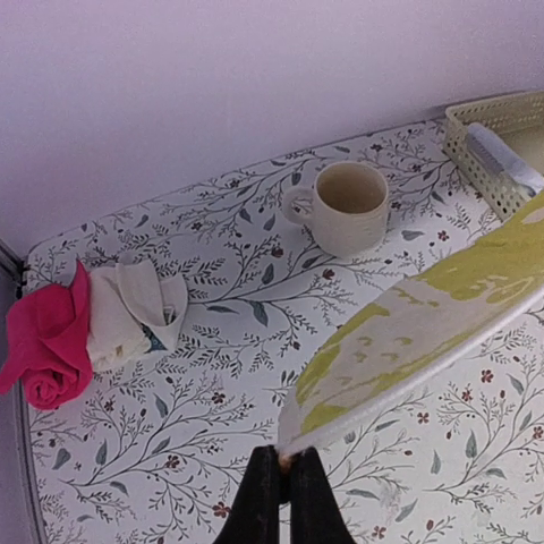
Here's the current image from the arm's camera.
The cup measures 11.1cm across.
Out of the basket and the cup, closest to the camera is the cup.
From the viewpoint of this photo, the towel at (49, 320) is 41.7cm away.
